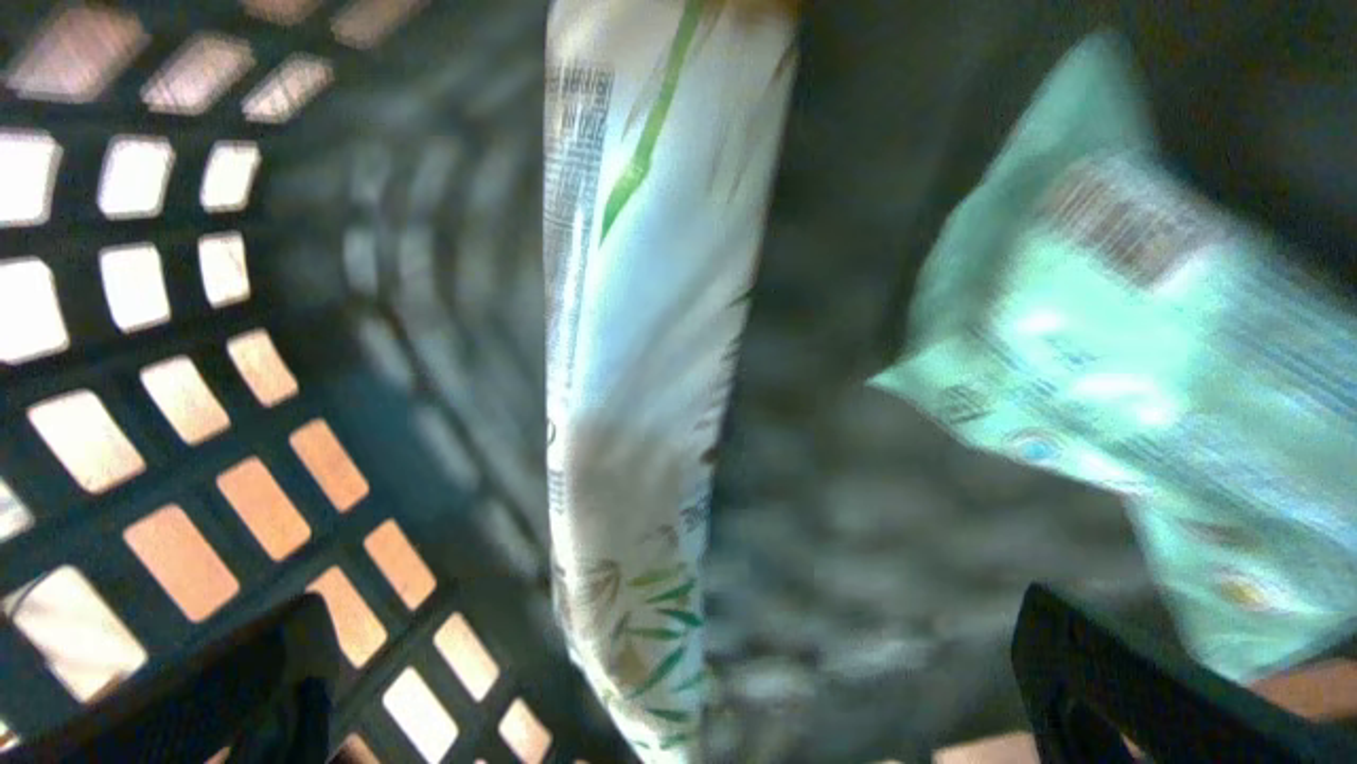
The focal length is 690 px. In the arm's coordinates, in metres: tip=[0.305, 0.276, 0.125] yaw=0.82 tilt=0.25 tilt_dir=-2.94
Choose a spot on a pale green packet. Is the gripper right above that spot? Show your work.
Pale green packet: pixel (1129, 357)
Spot straight below the gripper: (750, 398)
Gap right in the picture ≈ 0.075 m
Gap up in the picture ≈ 0.027 m
Picture right, in the arm's axes = (cos(yaw), sin(yaw)) = (cos(0.82), sin(0.82)) = (0.682, 0.731)
Picture up, in the arm's axes = (-sin(yaw), cos(yaw)) = (-0.731, 0.682)
Move = gap right * picture right + gap up * picture up = 0.075 * (0.682, 0.731) + 0.027 * (-0.731, 0.682) = (0.031, 0.073) m
Target = tip + move = (0.305, 0.276) + (0.031, 0.073) = (0.336, 0.349) m
Distance to move = sqrt(0.031^2 + 0.073^2) = 0.079 m
Lined up (within 0.02 m)? 0.079 >= 0.02, so no
